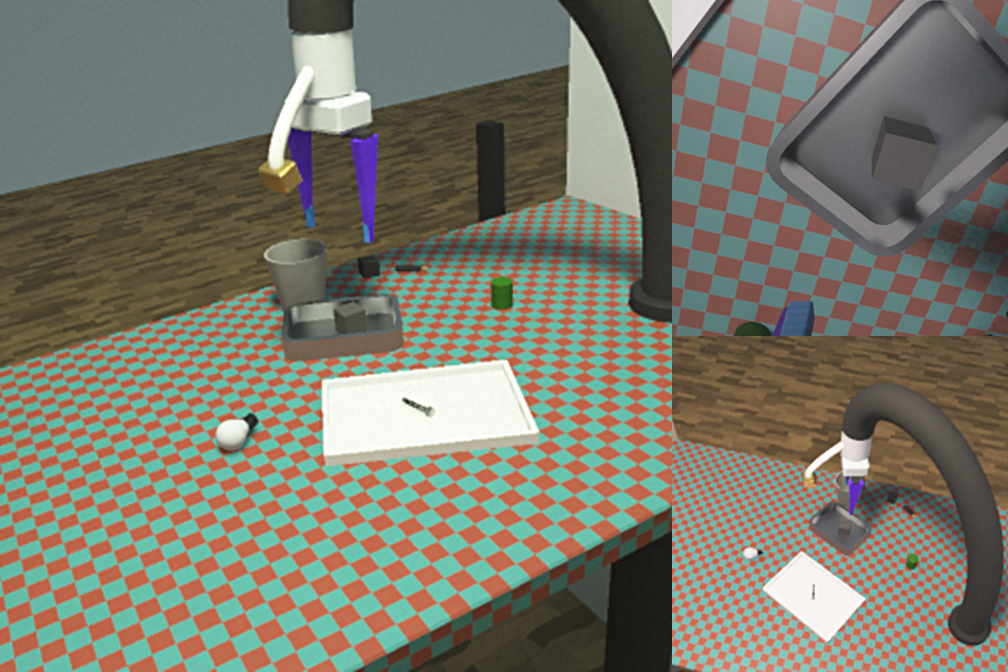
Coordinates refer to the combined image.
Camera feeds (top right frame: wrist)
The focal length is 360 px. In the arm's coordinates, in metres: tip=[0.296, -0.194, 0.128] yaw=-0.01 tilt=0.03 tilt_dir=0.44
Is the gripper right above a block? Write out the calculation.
Block: at (902, 153)
Spot straight below the gripper: (914, 168)
Offset right in the picture ≈ -0.007 m
Offset up in the picture ≈ 0.009 m
Picture right, in the arm's axes = (cos(yaw), sin(yaw)) = (cos(-0.01), sin(-0.01)) = (1.000, -0.010)
Picture up, in the arm's axes = (-sin(yaw), cos(yaw)) = (0.010, 1.000)
Move = offset right × picture right + offset up × picture up = -0.007 × (1.000, -0.010) + 0.009 × (0.010, 1.000) = (-0.007, 0.009) m
New position = tip + move = (0.296, -0.194) + (-0.007, 0.009) = (0.289, -0.185) m
Length of the move = √((-0.007)² + 0.009²) = 0.011 m
Lined up (within 0.02 m)? 0.011 < 0.02, so yes
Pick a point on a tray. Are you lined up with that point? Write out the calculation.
Tray: at (917, 90)
Spot straight below the gripper: (914, 168)
Offset right in the picture ≈ 0.005 m
Offset up in the picture ≈ 0.035 m
Picture right, in the arm's axes = (cos(yaw), sin(yaw)) = (cos(-0.01), sin(-0.01)) = (1.000, -0.010)
Picture up, in the arm's axes = (-sin(yaw), cos(yaw)) = (0.010, 1.000)
Move = offset right × picture right + offset up × picture up = 0.005 × (1.000, -0.010) + 0.035 × (0.010, 1.000) = (0.005, 0.035) m
New position = tip + move = (0.296, -0.194) + (0.005, 0.035) = (0.301, -0.159) m
Length of the move = √(0.005² + 0.035²) = 0.035 m
Lined up (within 0.02 m)? 0.035 ≥ 0.02, so no
